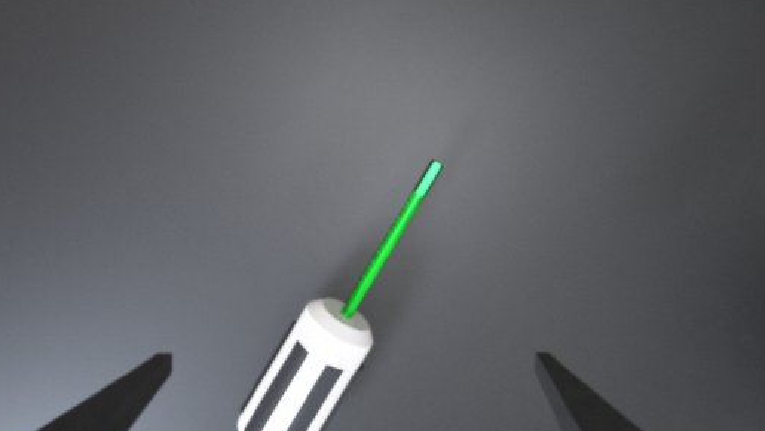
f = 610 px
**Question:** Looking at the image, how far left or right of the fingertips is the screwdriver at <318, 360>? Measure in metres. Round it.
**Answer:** left by 0.01 m

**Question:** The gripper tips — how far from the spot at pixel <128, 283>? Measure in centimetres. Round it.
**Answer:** 8 cm

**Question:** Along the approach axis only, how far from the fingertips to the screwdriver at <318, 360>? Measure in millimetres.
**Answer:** 11 mm

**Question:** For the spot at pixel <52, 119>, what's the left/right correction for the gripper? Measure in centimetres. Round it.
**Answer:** left by 9 cm

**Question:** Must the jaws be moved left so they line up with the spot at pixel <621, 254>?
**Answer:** no

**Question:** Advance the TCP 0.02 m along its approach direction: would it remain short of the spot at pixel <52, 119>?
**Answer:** yes

